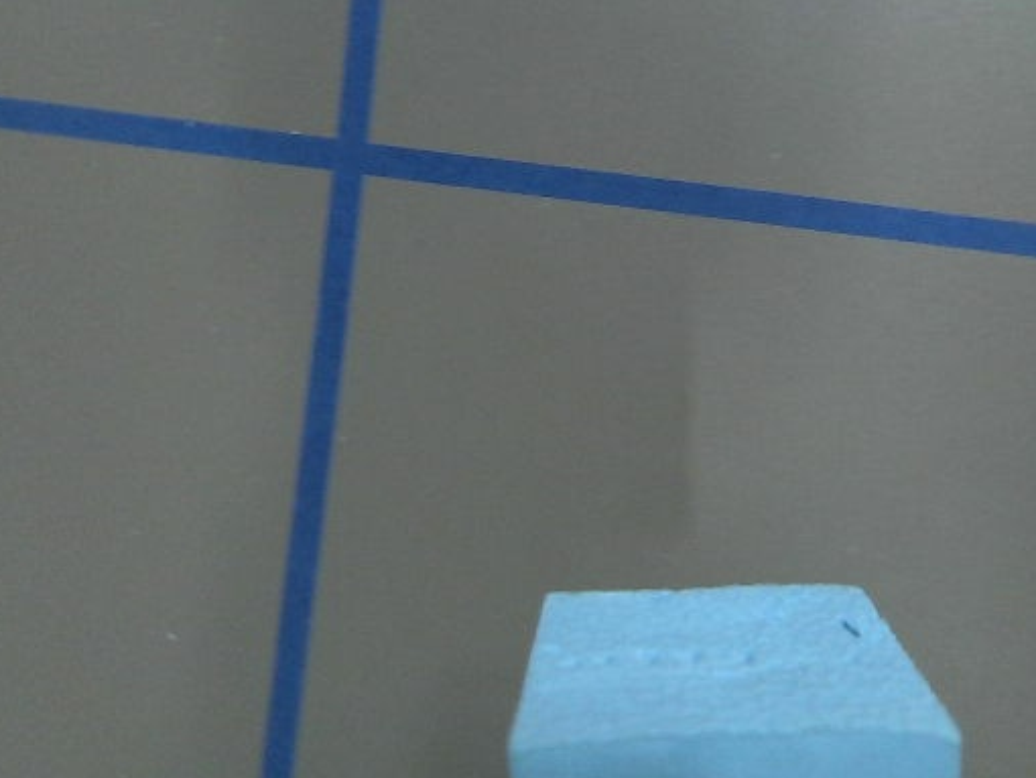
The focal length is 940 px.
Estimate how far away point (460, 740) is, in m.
0.287
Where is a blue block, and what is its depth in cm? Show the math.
Location: (768, 687)
Endpoints: (525, 689), (929, 689)
Size in the image = 929 - 525 = 404 px
Physical size: about 5.7 cm
Depth = focal length * physical size / size in the image = 940 * 5.7 / 404 = 13.3 cm
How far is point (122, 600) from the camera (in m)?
0.292
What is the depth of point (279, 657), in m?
0.290
